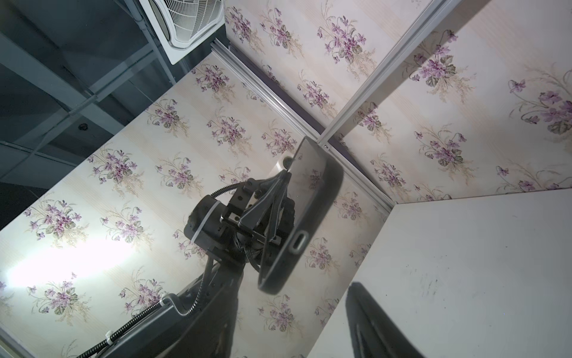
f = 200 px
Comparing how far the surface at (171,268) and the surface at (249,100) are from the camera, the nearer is the surface at (171,268).
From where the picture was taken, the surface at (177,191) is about 707 millimetres away.
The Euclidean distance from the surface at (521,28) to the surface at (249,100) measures 731 millimetres.
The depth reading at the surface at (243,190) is 284 millimetres.
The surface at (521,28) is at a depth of 306 millimetres.
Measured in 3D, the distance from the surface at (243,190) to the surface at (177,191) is 537 millimetres.
